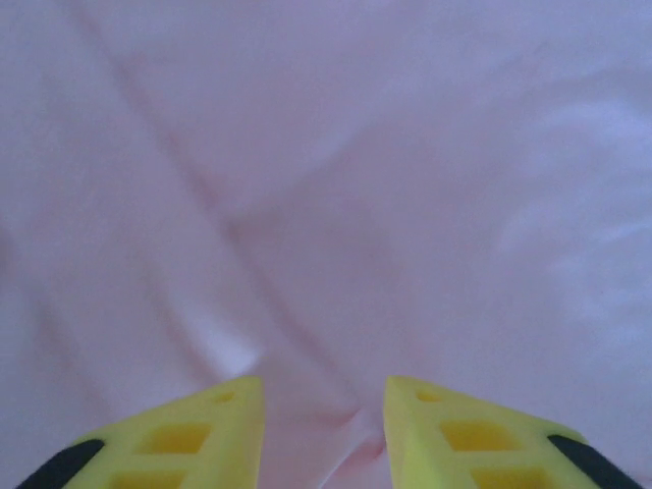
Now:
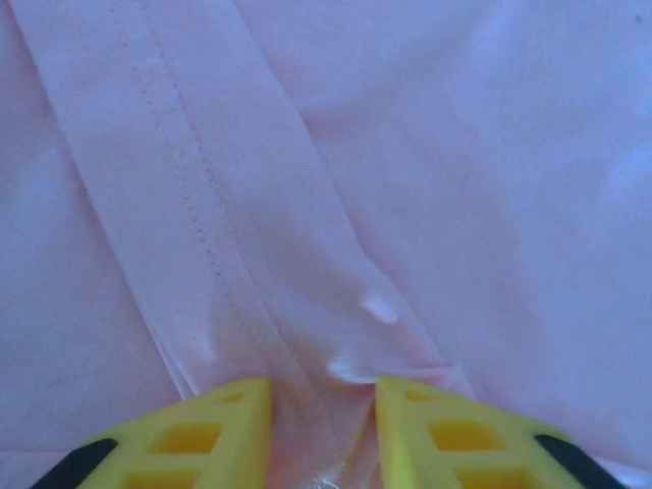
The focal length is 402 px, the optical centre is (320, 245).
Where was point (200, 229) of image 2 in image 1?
[149, 322]
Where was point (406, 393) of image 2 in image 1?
on the gripper
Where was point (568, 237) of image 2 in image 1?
[466, 291]
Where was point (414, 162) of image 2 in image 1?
[327, 246]
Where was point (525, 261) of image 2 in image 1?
[427, 314]
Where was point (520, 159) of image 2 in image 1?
[422, 231]
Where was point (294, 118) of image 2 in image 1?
[221, 222]
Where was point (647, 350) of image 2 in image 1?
[533, 372]
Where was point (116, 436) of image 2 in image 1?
on the gripper
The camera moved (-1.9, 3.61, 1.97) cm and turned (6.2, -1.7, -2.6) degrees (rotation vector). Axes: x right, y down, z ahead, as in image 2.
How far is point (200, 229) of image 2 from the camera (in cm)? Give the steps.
Match in image 1: (149, 322)
Lens distortion: small
With the camera's turn undone = (149, 322) rotated by (-6.2, 1.7, 2.6) degrees = (154, 359)
Disparity in y = 359 − 229 = 130 px
Pixels from centre = 359 − 245 = 114 px
Depth = (focal length × move down − pixels from centre × move ahead) ÷ disparity = (402 × 3.61 − 114 × 1.97) ÷ 130 = (1451.22 − 224.58) ÷ 130 = 1226.64 ÷ 130 = 9.4 cm
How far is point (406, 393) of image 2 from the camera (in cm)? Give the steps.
Match in image 1: it moves with the camera, so can't triangulate
Depth by eye ≈ 8.0 cm
